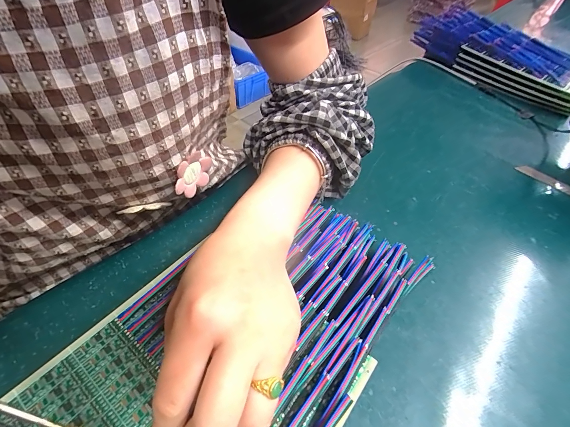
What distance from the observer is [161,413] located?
133 millimetres

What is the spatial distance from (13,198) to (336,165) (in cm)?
24.2

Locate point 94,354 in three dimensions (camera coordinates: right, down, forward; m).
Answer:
(-0.128, 0.095, 0.190)

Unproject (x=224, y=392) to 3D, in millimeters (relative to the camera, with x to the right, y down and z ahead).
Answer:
(-27, 79, 126)

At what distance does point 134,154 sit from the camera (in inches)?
7.03

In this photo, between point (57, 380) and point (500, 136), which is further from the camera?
point (500, 136)

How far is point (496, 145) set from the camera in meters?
0.406

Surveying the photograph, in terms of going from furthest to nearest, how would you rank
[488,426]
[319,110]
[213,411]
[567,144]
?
1. [567,144]
2. [319,110]
3. [488,426]
4. [213,411]

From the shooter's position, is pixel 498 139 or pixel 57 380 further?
pixel 498 139

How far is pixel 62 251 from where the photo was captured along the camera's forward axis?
0.689 feet

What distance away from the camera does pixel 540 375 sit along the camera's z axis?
21.7 cm

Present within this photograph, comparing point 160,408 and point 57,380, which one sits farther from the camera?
point 57,380

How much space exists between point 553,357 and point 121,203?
0.341 meters

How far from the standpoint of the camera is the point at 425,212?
1.028ft

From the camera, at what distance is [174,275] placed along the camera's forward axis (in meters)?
0.229

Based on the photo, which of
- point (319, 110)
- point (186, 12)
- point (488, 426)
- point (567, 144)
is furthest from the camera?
point (567, 144)

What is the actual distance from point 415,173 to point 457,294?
0.158 m

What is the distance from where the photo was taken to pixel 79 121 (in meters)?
0.154

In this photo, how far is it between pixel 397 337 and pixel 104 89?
254 mm

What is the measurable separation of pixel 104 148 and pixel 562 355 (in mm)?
351

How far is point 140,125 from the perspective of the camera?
17.1 cm

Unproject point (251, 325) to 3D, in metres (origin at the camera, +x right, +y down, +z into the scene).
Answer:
(-0.016, 0.054, 0.139)

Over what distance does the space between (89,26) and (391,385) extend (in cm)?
27.6
